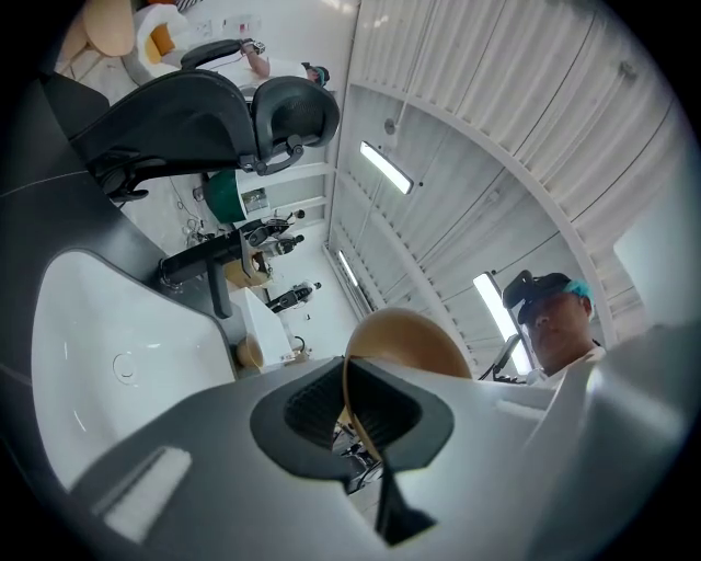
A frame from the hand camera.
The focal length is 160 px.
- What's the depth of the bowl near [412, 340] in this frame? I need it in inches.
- about 5.5 inches
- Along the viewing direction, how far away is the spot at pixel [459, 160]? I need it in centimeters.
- about 134.1 centimeters
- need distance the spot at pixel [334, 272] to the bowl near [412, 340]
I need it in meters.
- about 4.762 meters
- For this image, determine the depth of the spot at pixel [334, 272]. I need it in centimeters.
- about 488.3 centimeters
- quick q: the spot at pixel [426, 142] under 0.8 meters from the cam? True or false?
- false
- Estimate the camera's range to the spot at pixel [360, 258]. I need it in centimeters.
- about 438.2 centimeters
